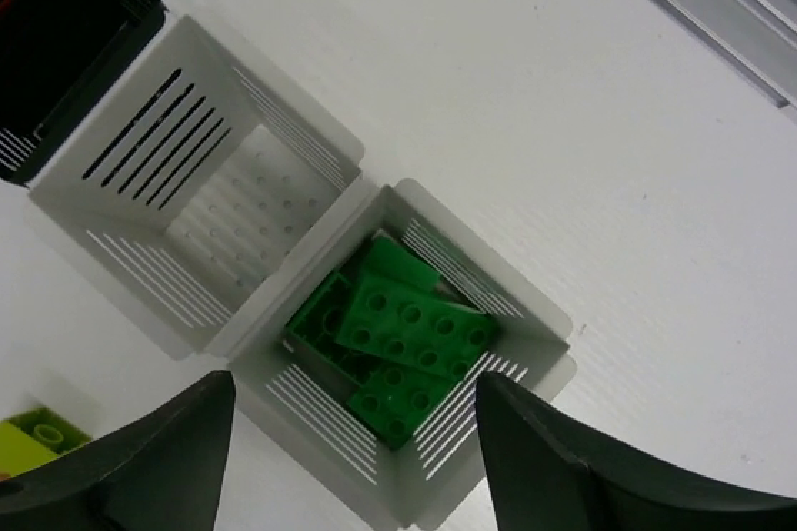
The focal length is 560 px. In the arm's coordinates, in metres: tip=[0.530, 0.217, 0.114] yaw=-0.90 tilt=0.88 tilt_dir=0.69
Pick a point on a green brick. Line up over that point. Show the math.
Green brick: at (397, 323)
Where the gripper would land: (363, 357)
Gap right in the picture ≈ 0.015 m
Gap up in the picture ≈ 0.014 m
Picture right, in the arm's axes = (cos(yaw), sin(yaw)) = (cos(-0.90), sin(-0.90)) = (0.622, -0.783)
Picture up, in the arm's axes = (-sin(yaw), cos(yaw)) = (0.783, 0.622)
Move = gap right · picture right + gap up · picture up = 0.015 · (0.622, -0.783) + 0.014 · (0.783, 0.622) = (0.020, -0.003) m
Goal = tip + move = (0.530, 0.217) + (0.020, -0.003) = (0.550, 0.214) m
Distance to move = √(0.020² + (-0.003)²) = 0.02022 m
Lined up before moving (within 0.02 m)? 0.02022 ≥ 0.02, so no
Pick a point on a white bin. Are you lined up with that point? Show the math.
White bin: at (206, 194)
Where the gripper would land: (363, 357)
Gap right in the picture ≈ -0.077 m
Gap up in the picture ≈ 0.077 m
Picture right, in the arm's axes = (cos(yaw), sin(yaw)) = (cos(-0.90), sin(-0.90)) = (0.622, -0.783)
Picture up, in the arm's axes = (-sin(yaw), cos(yaw)) = (0.783, 0.622)
Move = gap right · picture right + gap up · picture up = -0.077 · (0.622, -0.783) + 0.077 · (0.783, 0.622) = (0.012, 0.108) m
Goal = tip + move = (0.530, 0.217) + (0.012, 0.108) = (0.542, 0.325) m
Distance to move = √(0.012² + 0.108²) = 0.109 m
Lined up (within 0.02 m)? 0.109 ≥ 0.02, so no
